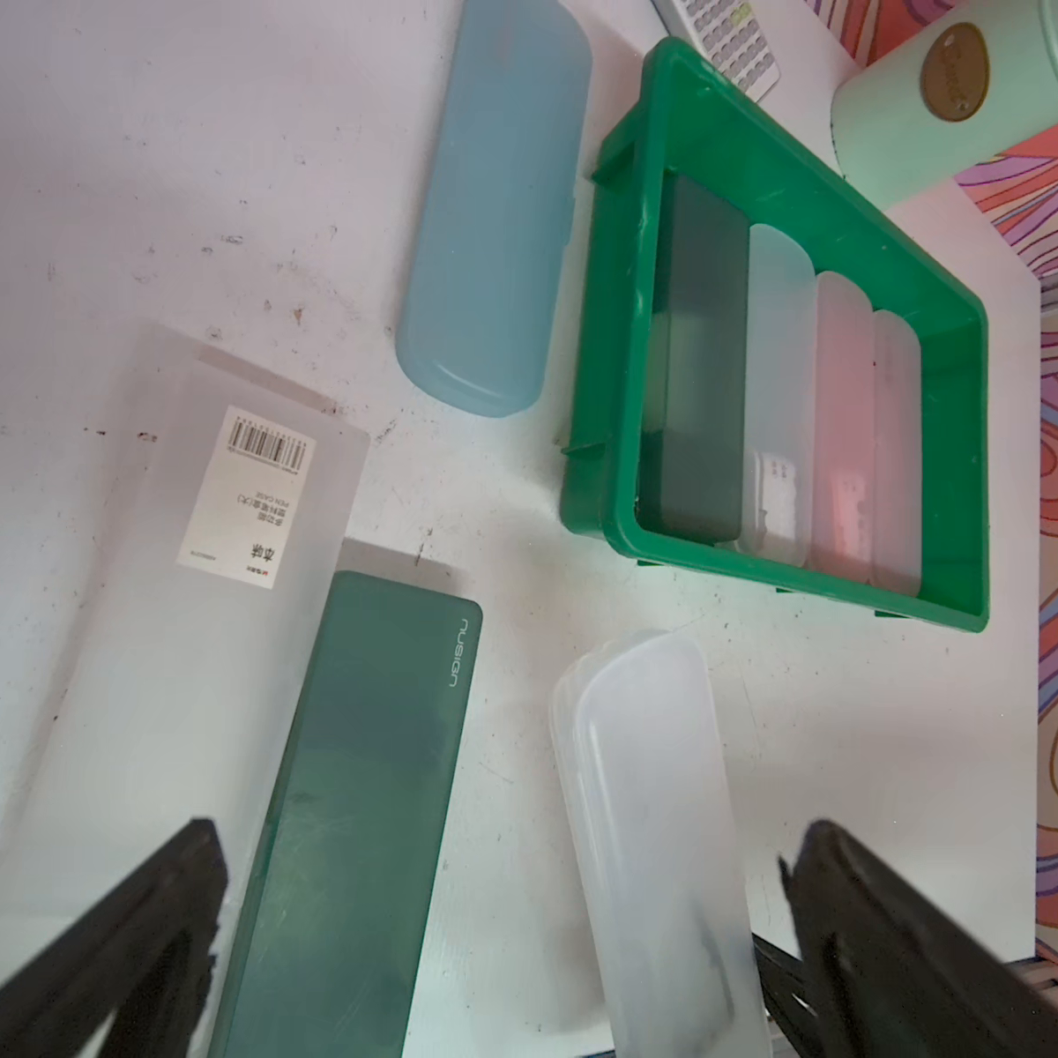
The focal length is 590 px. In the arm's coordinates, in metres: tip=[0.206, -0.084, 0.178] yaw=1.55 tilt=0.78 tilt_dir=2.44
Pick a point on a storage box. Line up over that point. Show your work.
Storage box: at (694, 130)
Where the gripper would land: (293, 704)
Gap right in the image ≈ 0.200 m
Gap up in the image ≈ 0.281 m
Image right, in the arm's axes = (cos(yaw), sin(yaw)) = (cos(1.55), sin(1.55)) = (0.021, 1.000)
Image up, in the arm's axes = (-sin(yaw), cos(yaw)) = (-1.000, 0.021)
Move = gap right × image right + gap up × image up = 0.200 × (0.021, 1.000) + 0.281 × (-1.000, 0.021) = (-0.277, 0.206) m
New position = tip + move = (0.206, -0.084) + (-0.277, 0.206) = (-0.071, 0.122) m
Length of the move = √((-0.277)² + 0.206²) = 0.345 m
Already lined up (within 0.02 m)? 0.345 ≥ 0.02, so no
